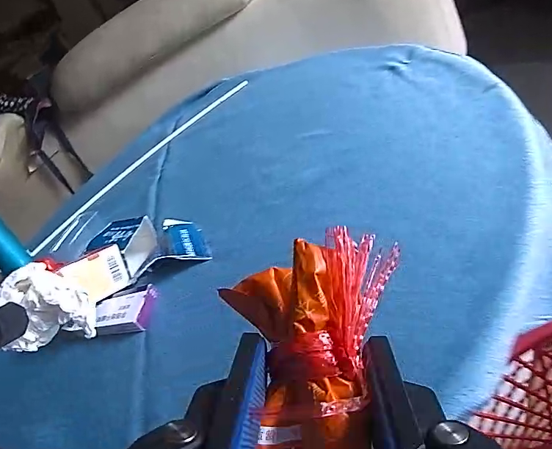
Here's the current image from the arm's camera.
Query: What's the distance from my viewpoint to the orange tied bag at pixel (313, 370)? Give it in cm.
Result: 10.8
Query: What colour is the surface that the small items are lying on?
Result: Blue
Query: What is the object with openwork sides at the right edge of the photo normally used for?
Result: It is a basket, normally used for holding or carrying things.
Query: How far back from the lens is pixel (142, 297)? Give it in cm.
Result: 41.5
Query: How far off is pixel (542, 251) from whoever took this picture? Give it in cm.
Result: 27.5
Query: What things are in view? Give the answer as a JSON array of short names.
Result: ["orange tied bag", "red plastic strands", "table with blue cloth", "small boxes", "crumpled white material", "thin white stick", "red plastic basket", "beige sofa", "black gripper fingers"]
